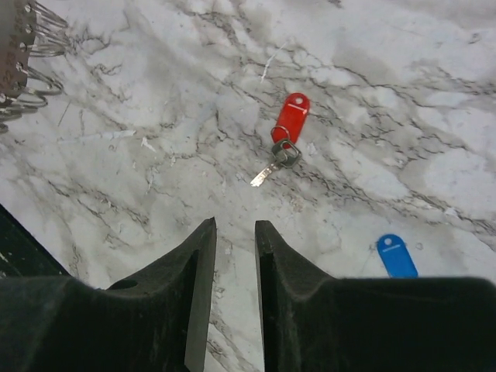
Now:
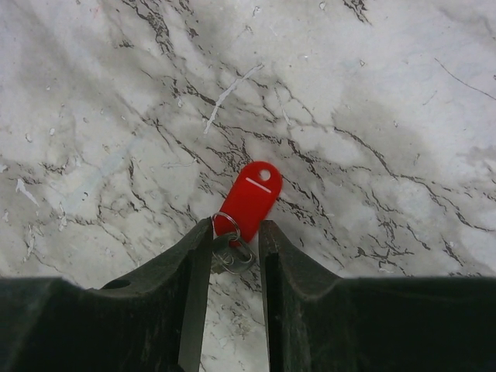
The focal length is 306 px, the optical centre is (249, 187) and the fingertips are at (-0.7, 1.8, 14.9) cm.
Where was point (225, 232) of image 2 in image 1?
[279, 139]
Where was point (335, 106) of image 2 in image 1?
[332, 54]
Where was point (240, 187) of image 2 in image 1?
[285, 110]
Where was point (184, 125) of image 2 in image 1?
[248, 81]
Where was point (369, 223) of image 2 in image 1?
[364, 117]
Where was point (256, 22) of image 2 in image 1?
[283, 18]
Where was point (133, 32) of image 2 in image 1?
[214, 35]
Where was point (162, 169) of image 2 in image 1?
[236, 111]
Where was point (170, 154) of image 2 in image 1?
[240, 101]
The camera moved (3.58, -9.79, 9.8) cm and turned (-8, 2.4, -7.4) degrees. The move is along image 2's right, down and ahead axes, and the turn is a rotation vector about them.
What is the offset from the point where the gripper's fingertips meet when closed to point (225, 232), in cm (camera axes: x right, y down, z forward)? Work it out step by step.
Match in image 1: (279, 139)
Lens distortion: small
With the camera's turn undone = (279, 139) rotated by (8, -2.4, 7.4) degrees = (276, 98)
Disparity in y = 98 − 232 = -134 px
Pixels from centre = 98 − 187 = -89 px
Depth = (focal length × move down − pixels from centre × move ahead) / disparity = (306 × (-9.79) − (-89) × 9.8) / (-134) = (-2995.74 − (-872.2)) / (-134) = -2123.54 / (-134) = 15.8 cm
Right of the camera = (x − centre x) × depth / focal length = (225 − 249) × 15.8 / 306 = -1.2 cm
Down from the camera = (y − centre y) × depth / focal length = (232 − 187) × 15.8 / 306 = 2.3 cm
Offset = (right, down, depth) − fingertips = (-1.2, 2.3, 15.8) − (-0.7, 1.8, 14.9) = (-0.5, 0.5, 0.9) cm
Would the fingertips close on that exact spot? maybe
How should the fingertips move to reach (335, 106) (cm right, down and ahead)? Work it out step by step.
Match in image 1: (332, 54)
Lens distortion: small
With the camera's turn undone = (332, 54) rotated by (8, -2.4, 7.4) degrees = (344, 14)
Disparity in y = 14 − 106 = -92 px
Pixels from centre = 14 − 187 = -173 px
Depth = (focal length × move down − pixels from centre × move ahead) / disparity = (306 × (-9.79) − (-173) × 9.8) / (-92) = (-2995.74 − (-1695.4)) / (-92) = -1300.34 / (-92) = 14.1 cm
Right of the camera = (x − centre x) × depth / focal length = (335 − 249) × 14.1 / 306 = 4.0 cm
Down from the camera = (y − centre y) × depth / focal length = (106 − 187) × 14.1 / 306 = -3.7 cm
Offset = (right, down, depth) − fingertips = (4.0, -3.7, 14.1) − (-0.7, 1.8, 14.9) = (4.7, -5.5, -0.8) cm
Would the fingertips close on that exact spot? no
